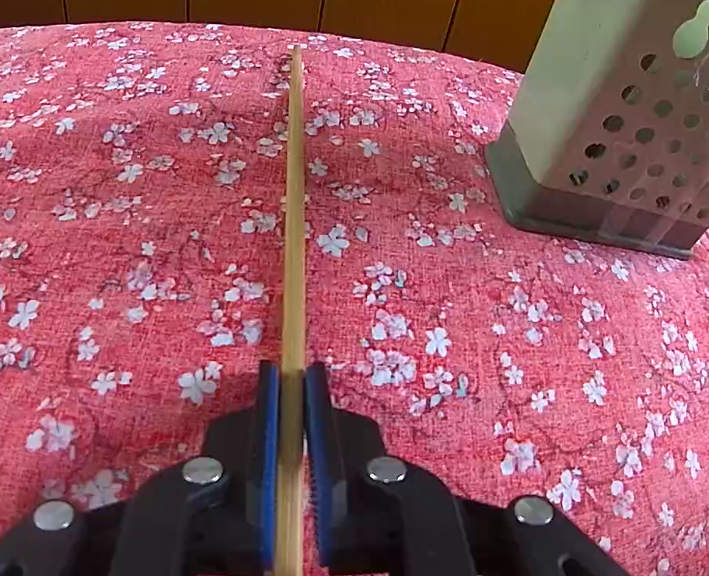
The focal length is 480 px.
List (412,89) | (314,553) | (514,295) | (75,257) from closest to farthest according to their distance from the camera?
(314,553) → (75,257) → (514,295) → (412,89)

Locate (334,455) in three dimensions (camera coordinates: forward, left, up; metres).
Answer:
(0.087, 0.003, -0.032)

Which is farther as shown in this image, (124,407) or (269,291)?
(269,291)

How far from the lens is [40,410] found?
10.7 cm

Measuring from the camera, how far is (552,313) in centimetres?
16.9

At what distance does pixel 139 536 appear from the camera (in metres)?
0.059

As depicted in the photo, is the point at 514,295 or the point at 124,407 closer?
the point at 124,407

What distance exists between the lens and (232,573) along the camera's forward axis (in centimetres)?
6.7

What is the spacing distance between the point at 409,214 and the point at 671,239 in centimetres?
14.7

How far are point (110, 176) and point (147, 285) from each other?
0.055 metres

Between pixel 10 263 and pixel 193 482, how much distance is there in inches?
4.37

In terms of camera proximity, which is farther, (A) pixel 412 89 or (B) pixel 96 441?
(A) pixel 412 89

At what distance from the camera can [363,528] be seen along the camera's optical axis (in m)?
0.073

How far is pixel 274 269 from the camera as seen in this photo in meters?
0.154

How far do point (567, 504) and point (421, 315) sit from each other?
79 mm

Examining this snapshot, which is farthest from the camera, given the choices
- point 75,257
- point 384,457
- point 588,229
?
point 588,229

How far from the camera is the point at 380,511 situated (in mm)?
76

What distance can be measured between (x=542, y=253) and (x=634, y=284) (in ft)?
0.169

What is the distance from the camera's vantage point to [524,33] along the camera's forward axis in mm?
1265

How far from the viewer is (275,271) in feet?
0.502

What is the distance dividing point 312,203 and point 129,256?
2.74 inches

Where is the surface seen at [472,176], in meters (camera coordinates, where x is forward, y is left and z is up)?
(0.210, -0.055, 0.050)

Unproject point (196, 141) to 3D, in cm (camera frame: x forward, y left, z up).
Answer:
(18.3, 6.4, 6.0)
